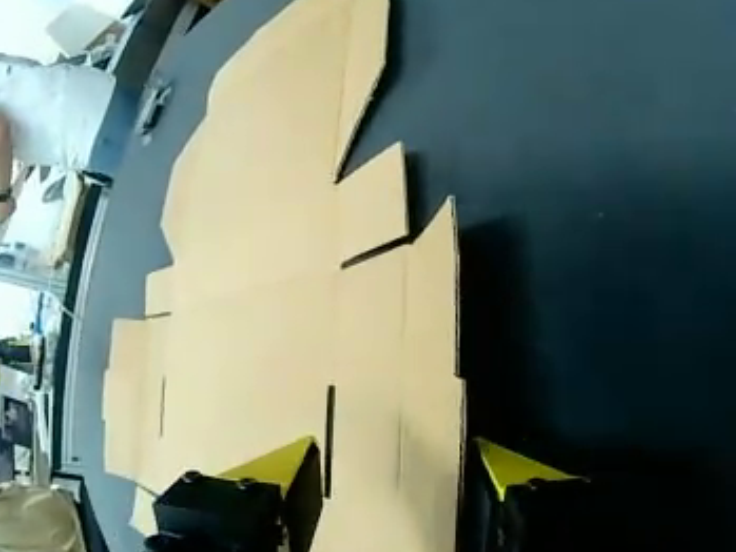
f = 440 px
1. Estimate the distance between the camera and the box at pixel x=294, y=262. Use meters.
It's roughly 0.21 m from the lens.
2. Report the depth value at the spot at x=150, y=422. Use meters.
Its depth is about 0.31 m.
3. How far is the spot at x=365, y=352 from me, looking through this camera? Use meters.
0.16 m from the camera.
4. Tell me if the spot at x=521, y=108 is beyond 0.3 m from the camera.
no
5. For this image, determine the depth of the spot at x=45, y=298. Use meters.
The camera is 1.42 m from the spot at x=45, y=298.
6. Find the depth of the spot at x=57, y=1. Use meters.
Depth: 2.10 m.
